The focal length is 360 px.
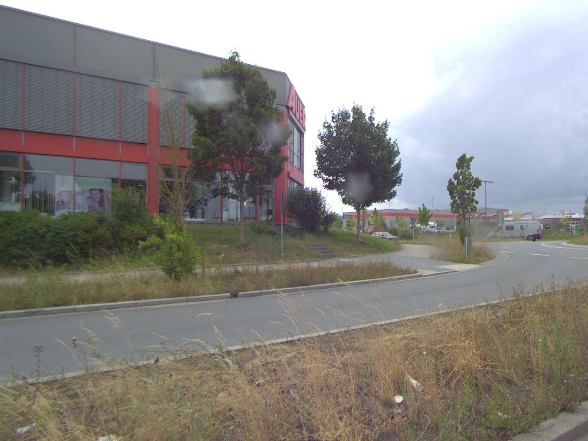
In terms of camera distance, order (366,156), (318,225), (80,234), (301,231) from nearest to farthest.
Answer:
(80,234) → (366,156) → (301,231) → (318,225)

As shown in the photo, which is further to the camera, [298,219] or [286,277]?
[298,219]

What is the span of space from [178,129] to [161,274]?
12.3 ft

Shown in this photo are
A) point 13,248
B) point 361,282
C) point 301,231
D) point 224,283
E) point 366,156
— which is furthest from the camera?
point 301,231

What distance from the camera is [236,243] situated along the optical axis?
17.6m

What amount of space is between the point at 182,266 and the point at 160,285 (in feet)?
4.06

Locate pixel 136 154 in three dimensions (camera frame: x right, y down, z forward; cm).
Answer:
(-923, -372, 2191)

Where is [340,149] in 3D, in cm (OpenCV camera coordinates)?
(259, -379, 2003)

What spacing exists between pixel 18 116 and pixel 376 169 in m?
19.2

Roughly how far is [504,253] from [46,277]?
758 inches

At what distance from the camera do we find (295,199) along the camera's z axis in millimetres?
23839

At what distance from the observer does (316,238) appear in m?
20.5

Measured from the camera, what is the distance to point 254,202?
2528 cm

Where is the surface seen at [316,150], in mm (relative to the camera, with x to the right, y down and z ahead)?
(1376, -3936, 21032)

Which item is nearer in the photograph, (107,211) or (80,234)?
(80,234)

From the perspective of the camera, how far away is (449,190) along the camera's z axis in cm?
2377

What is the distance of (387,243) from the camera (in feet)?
79.6

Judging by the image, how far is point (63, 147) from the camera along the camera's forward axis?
66.8 ft

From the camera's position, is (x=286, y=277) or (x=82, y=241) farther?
(x=82, y=241)

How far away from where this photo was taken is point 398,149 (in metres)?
21.1

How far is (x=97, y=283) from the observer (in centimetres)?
814

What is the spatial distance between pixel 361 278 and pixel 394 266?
2.22 metres

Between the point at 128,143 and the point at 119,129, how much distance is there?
33.9 inches
